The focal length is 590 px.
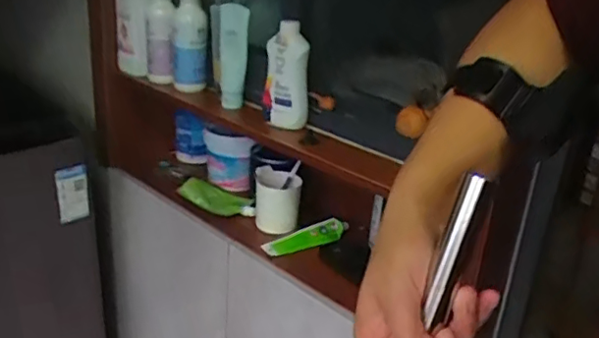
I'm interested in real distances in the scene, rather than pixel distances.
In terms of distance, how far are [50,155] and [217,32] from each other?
369 millimetres

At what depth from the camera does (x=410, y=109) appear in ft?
2.89

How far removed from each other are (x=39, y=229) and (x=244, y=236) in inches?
15.89

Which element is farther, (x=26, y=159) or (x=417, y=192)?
(x=26, y=159)

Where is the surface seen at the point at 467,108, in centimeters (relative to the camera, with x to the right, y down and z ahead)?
(12.2, -4.4, 42.8)

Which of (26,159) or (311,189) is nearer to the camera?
(26,159)

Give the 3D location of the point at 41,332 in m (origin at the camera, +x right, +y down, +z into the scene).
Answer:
(-0.606, 0.384, 1.386)

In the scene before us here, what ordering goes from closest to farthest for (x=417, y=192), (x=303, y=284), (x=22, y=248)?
(x=417, y=192) → (x=303, y=284) → (x=22, y=248)

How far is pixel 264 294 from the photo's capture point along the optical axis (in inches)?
37.34

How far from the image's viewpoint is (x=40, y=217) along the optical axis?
3.547ft

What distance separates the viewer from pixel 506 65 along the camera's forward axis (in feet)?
1.43

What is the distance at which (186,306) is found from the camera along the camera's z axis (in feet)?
4.33

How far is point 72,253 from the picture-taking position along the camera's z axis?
4.037 feet

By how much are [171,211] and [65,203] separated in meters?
0.20

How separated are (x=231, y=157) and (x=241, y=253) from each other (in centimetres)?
25.2

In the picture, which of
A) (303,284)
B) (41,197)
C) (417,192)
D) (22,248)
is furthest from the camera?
(22,248)

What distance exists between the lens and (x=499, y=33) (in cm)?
45.0

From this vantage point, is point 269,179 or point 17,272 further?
point 17,272

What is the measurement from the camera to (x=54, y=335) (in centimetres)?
140.7

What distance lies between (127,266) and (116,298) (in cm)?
13.5

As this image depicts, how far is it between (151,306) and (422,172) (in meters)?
1.08

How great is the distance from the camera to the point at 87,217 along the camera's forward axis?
115.3 cm

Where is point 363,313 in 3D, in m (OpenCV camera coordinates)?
(0.041, 0.093, 0.377)
